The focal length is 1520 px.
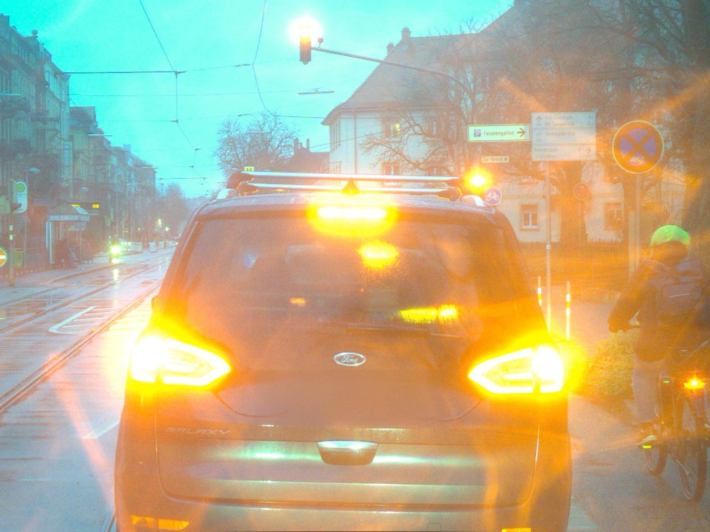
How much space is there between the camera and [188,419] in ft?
18.2

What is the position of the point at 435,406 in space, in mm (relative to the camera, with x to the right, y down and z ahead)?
(294, 512, 5565)

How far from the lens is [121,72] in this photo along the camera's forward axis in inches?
1534

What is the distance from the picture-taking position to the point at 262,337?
5.62m

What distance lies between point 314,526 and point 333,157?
1.33 metres

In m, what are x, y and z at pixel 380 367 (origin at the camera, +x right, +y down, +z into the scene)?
(0.09, 0.37, 5.54)

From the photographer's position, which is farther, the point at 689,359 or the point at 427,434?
the point at 689,359

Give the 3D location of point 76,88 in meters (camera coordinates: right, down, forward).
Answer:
(-8.64, -5.49, 47.14)

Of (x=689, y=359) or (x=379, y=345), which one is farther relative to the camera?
(x=689, y=359)

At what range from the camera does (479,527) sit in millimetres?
5489

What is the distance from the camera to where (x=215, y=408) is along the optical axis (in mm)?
5517

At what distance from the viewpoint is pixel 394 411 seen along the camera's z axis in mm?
5514

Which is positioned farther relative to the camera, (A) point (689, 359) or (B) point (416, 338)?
(A) point (689, 359)

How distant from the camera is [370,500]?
5.42 metres

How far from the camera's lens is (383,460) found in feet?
18.1

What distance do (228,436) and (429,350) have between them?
800 millimetres

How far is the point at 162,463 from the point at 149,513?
199 mm

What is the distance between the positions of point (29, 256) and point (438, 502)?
141 feet

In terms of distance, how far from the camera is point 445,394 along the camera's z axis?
5529 millimetres

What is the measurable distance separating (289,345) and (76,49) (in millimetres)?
42766

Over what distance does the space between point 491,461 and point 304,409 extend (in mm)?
699
